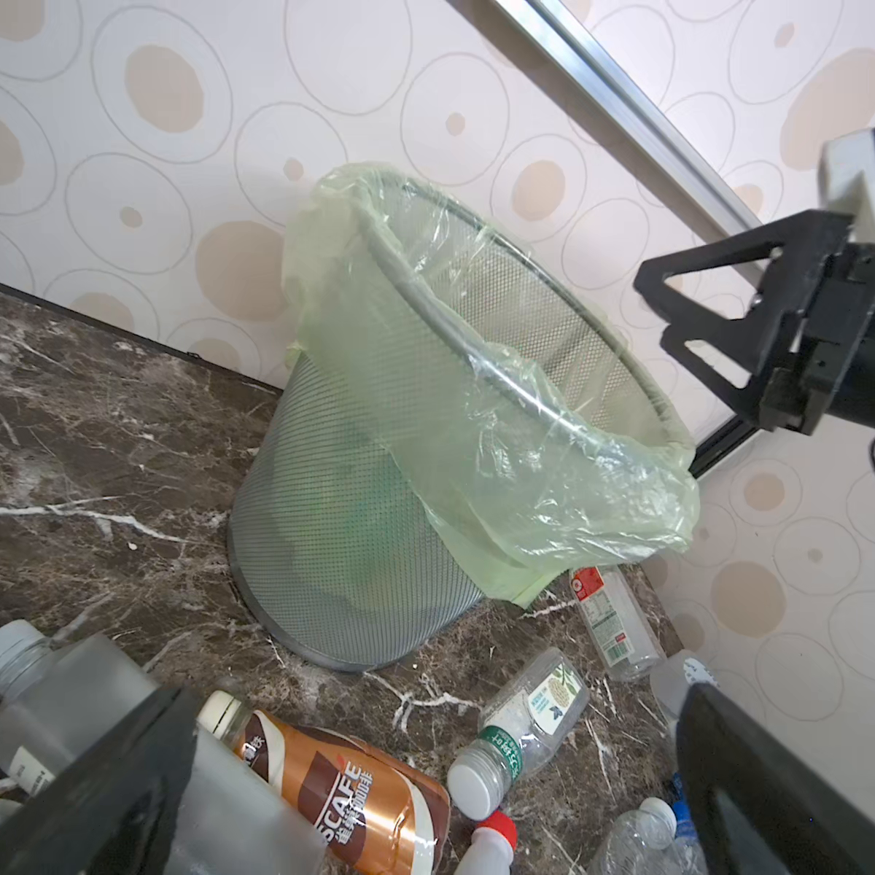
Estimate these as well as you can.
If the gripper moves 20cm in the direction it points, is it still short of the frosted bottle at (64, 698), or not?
nope
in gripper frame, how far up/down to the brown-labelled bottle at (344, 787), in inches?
down: 9in
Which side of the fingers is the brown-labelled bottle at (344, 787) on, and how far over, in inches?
left: 2in
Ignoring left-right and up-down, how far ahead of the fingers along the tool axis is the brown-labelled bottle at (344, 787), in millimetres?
112mm
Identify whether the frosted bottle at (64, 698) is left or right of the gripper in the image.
left
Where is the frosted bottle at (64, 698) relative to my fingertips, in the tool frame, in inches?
left: 7in, then down: 5in, then forward: 4in
